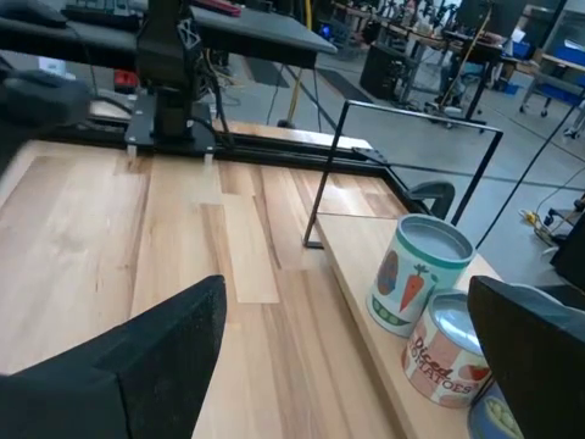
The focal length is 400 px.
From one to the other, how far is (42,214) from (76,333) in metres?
0.178

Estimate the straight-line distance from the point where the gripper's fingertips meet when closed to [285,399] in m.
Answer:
0.236

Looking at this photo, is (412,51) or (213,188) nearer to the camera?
(213,188)

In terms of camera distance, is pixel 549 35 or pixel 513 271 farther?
pixel 549 35

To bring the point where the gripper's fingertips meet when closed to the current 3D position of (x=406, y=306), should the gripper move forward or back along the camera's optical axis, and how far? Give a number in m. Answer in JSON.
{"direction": "forward", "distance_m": 0.200}

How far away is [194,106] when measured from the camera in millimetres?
665

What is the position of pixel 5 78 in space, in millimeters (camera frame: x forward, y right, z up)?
(242, -169, 83)

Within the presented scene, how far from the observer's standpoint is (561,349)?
0.069 metres

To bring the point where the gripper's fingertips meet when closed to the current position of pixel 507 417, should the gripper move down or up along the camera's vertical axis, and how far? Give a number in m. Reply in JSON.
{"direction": "down", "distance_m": 0.104}

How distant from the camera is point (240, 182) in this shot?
1.922 ft

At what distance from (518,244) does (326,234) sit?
237.4 cm

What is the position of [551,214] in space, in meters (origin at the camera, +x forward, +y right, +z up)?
(2.656, 1.824, 0.039)

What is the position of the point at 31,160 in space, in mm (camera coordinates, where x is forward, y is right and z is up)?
(517, -329, 75)

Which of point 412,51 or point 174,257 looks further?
point 412,51

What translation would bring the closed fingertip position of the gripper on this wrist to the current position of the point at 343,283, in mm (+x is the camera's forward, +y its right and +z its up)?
(271, 32, -43)

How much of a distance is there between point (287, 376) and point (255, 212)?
0.248 metres

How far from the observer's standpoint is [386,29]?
4384 mm

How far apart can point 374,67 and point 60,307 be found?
14.791 feet

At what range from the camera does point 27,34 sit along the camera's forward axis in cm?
80.0

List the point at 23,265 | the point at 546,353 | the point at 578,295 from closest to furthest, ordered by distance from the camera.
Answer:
1. the point at 546,353
2. the point at 23,265
3. the point at 578,295

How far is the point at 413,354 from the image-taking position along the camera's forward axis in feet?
0.932

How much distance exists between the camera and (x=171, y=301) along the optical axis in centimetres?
8.8

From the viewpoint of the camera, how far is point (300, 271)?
44.4cm

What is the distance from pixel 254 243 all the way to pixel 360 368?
0.631 ft

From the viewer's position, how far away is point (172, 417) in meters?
0.077

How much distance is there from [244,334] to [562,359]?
0.309 m

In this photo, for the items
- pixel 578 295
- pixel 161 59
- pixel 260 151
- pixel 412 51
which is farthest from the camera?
pixel 412 51
